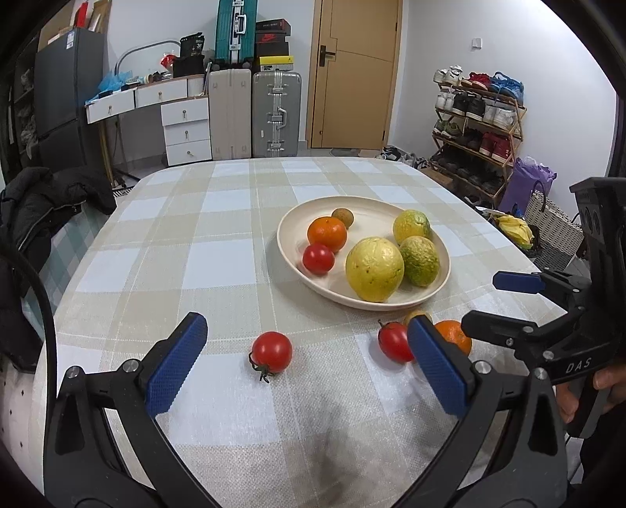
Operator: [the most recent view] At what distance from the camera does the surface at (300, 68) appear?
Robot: 1.74 m
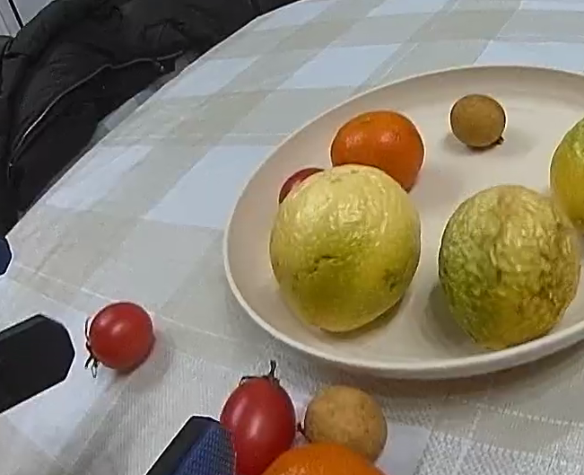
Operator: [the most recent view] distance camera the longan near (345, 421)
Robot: 0.16 m
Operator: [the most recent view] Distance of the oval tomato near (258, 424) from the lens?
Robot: 0.17 m
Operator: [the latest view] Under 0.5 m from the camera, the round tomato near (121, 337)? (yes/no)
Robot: Yes
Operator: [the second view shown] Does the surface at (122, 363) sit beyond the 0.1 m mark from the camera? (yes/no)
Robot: Yes
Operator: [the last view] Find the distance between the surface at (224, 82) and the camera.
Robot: 0.51 m
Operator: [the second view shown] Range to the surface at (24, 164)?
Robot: 0.74 m
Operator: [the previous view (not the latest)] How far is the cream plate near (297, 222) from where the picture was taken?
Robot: 0.35 m
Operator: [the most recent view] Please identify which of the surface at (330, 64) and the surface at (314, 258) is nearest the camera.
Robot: The surface at (314, 258)
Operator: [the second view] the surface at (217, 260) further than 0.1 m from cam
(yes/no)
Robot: Yes
